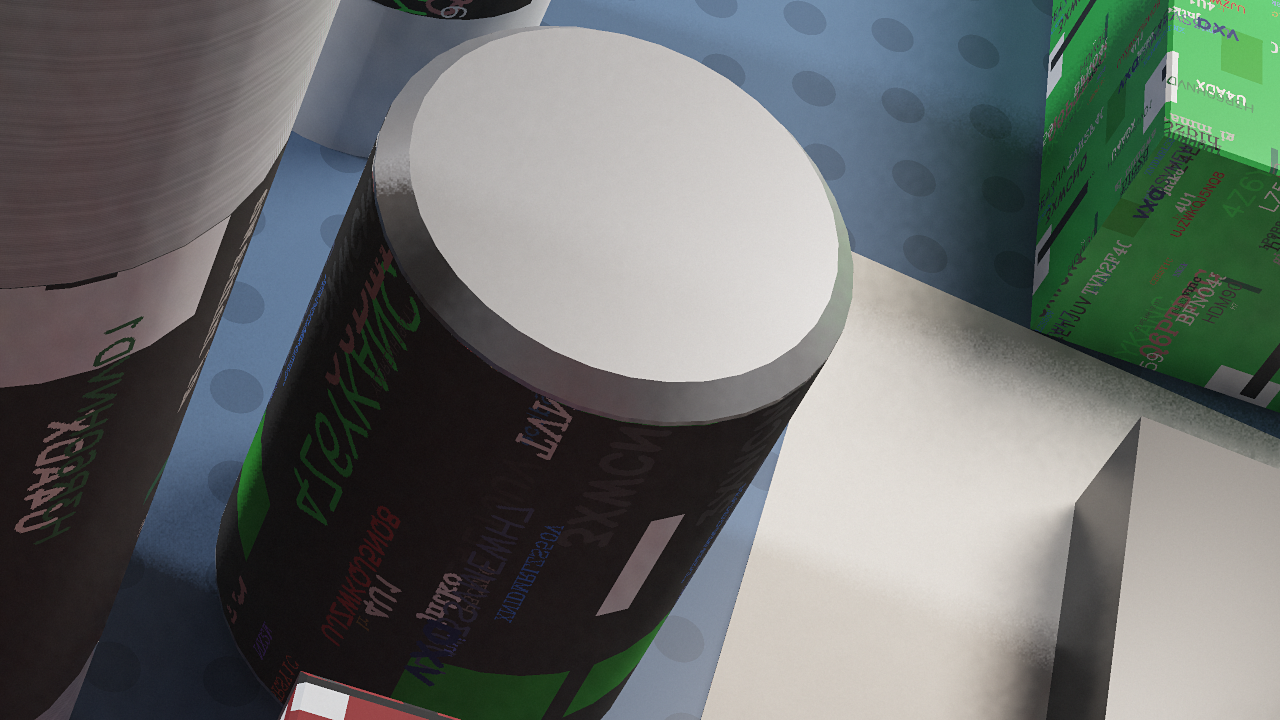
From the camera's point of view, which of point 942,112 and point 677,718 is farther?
point 942,112

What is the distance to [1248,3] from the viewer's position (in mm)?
620

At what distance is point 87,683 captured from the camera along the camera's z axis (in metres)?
0.516

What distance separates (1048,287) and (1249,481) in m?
0.064

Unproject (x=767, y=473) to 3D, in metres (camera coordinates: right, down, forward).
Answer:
(0.024, 0.021, 0.590)

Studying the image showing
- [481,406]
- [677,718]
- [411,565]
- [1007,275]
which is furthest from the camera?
[1007,275]

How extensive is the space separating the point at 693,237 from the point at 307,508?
0.250 feet

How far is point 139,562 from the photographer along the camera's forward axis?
0.533 m

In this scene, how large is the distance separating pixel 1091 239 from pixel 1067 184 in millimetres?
30

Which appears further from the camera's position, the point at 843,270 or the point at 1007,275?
the point at 1007,275

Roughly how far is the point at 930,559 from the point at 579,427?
15.7cm

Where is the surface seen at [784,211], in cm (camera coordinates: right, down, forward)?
(2.1, -2.2, 47.5)

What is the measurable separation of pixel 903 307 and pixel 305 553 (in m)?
0.171

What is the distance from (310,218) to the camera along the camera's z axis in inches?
23.26

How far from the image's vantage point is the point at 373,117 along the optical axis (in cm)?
59.6

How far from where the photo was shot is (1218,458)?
23.20 inches

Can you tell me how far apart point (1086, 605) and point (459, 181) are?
0.577 feet

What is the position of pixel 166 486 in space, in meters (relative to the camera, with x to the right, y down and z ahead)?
(-0.081, 0.022, 0.544)

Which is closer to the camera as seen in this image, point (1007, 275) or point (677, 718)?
point (677, 718)

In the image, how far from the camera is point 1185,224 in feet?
1.988

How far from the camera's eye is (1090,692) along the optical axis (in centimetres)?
55.7

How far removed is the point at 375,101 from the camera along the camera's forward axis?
59.2cm

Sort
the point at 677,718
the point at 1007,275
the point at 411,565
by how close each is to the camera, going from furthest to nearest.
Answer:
the point at 1007,275 → the point at 677,718 → the point at 411,565
